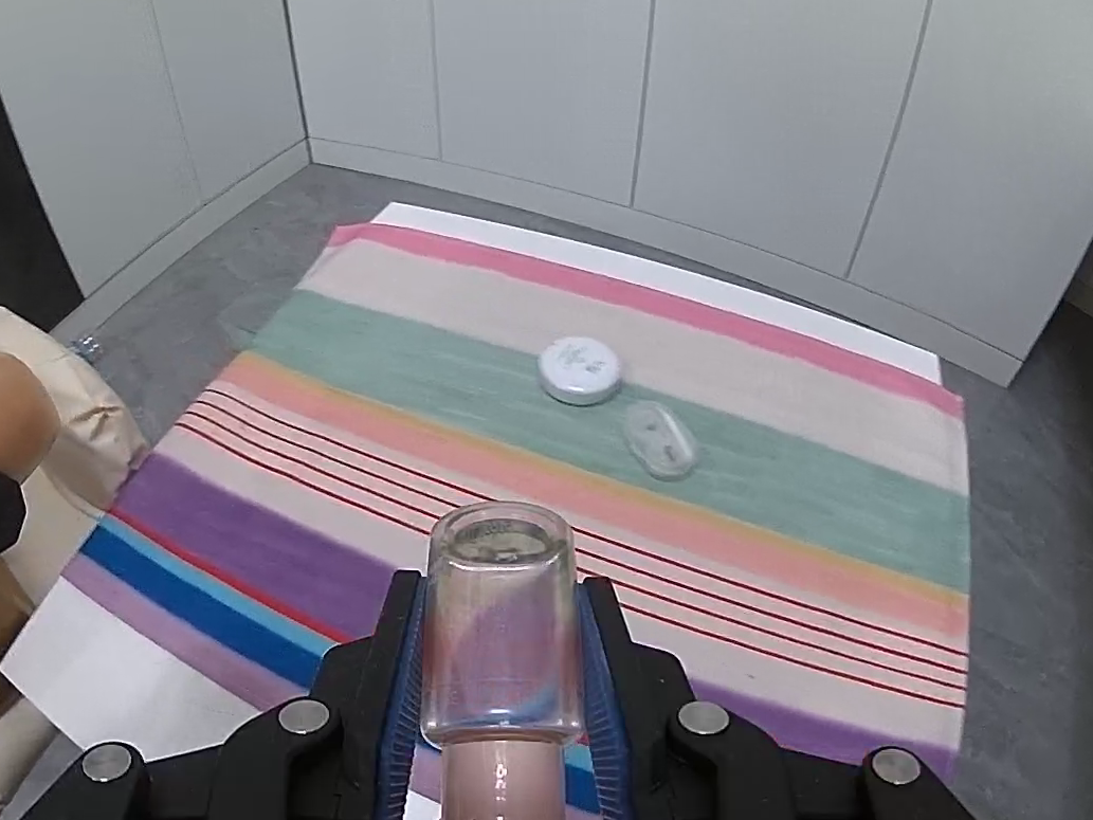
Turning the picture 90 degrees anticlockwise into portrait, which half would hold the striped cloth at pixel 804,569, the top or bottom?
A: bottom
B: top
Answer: B
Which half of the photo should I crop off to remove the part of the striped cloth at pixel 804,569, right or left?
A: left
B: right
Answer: B
